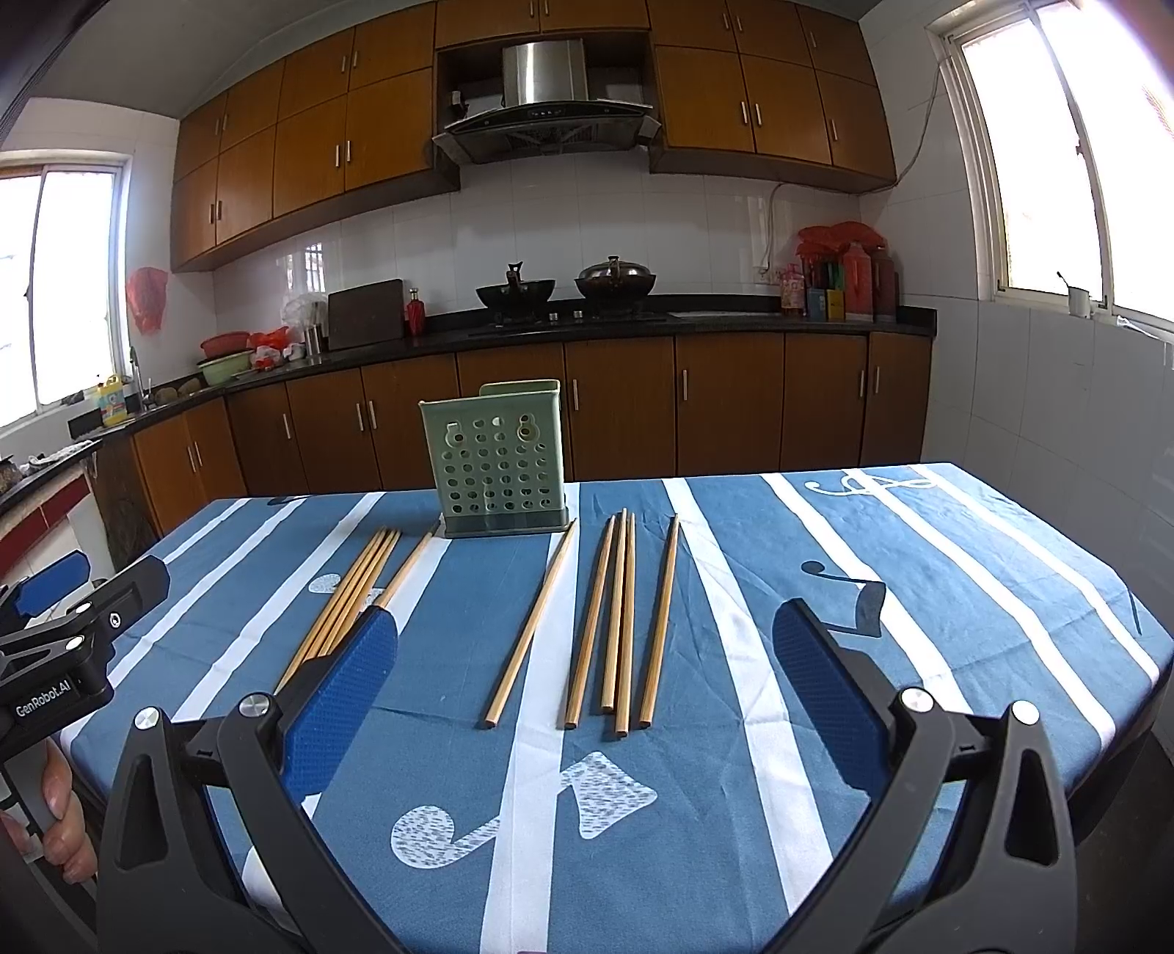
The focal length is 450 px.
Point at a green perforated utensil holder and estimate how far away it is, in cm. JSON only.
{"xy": [495, 445], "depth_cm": 41.4}
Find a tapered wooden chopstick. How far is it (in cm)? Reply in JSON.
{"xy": [564, 548], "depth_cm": 41.2}
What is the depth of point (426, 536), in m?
0.445
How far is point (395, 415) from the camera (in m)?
1.547
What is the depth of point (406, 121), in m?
1.295
